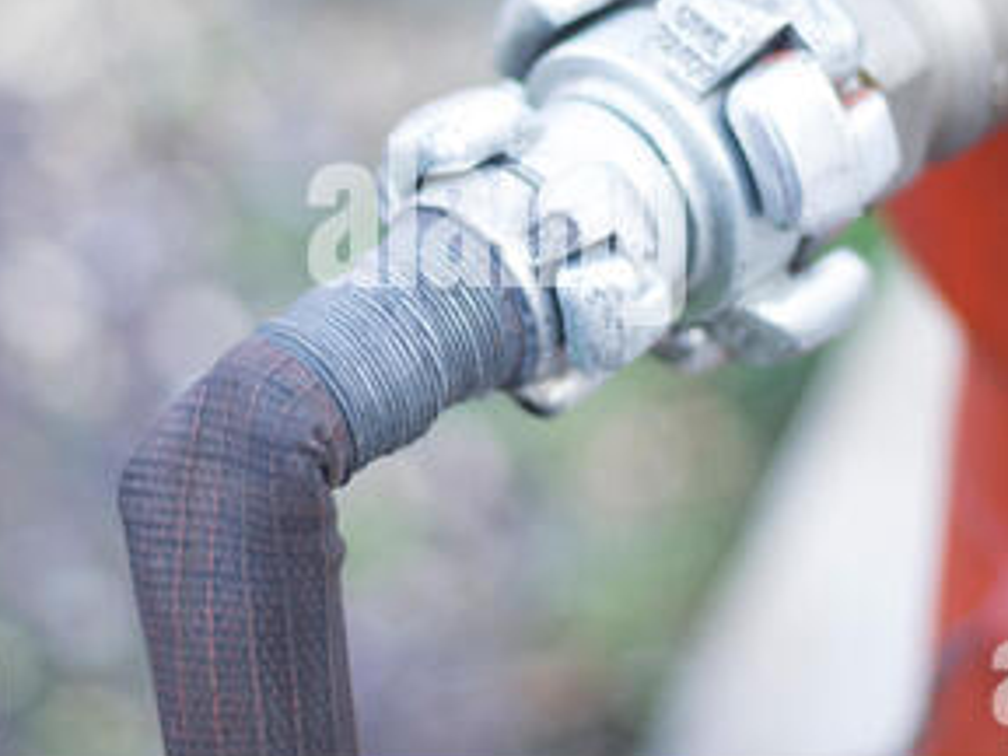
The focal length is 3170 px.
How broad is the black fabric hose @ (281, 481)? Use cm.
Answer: 3.6
